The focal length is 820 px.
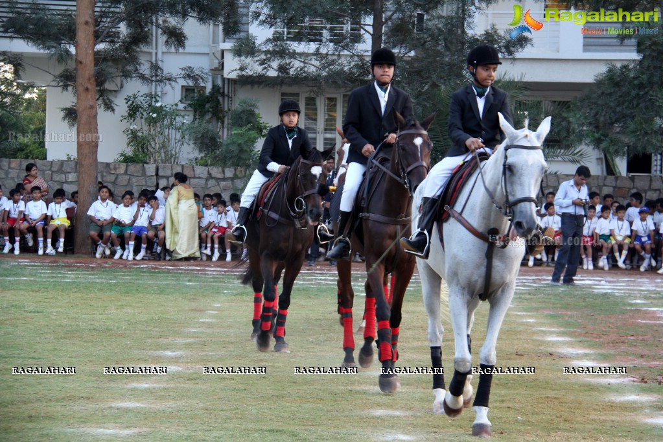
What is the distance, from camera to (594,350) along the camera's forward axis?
1013 centimetres

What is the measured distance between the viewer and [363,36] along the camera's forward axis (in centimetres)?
2386

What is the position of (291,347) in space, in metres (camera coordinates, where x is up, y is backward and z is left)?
(-1.54, -10.06, 0.49)

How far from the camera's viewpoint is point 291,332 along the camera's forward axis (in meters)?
11.2

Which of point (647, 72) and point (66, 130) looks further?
point (66, 130)

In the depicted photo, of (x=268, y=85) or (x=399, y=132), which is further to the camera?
(x=268, y=85)

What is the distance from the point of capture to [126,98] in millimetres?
28812

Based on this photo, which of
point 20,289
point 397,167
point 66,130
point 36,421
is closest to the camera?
point 36,421

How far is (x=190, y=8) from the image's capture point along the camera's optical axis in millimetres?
23344

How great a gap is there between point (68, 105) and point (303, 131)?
879 inches

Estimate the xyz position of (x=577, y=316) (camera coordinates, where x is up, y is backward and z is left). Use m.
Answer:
(-1.54, -13.26, -3.97)

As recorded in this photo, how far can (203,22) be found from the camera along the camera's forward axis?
23422 mm

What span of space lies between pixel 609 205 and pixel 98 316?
52.3 feet

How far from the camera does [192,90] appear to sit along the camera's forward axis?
31781 mm

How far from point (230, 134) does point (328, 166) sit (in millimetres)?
15658

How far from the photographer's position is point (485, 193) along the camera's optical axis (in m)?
6.75

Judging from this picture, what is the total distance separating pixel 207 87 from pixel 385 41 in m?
10.9

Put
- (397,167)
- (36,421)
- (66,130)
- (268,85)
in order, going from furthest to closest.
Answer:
1. (66,130)
2. (268,85)
3. (397,167)
4. (36,421)

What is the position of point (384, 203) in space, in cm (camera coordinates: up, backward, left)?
(18, -852, -55)

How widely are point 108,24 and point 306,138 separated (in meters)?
14.5

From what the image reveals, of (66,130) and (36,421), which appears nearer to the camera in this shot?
(36,421)

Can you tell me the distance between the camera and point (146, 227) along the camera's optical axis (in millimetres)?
22266

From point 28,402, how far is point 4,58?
20.8 meters
